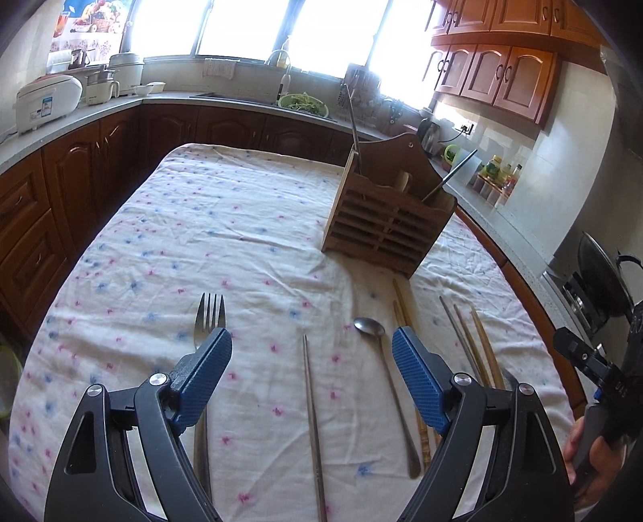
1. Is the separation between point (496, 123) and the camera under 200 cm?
yes
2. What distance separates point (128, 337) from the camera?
16.7 cm
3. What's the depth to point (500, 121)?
94.2 cm
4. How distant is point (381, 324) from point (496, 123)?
160.0 cm
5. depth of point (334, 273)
31.0 cm
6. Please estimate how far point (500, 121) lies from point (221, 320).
165.7 cm
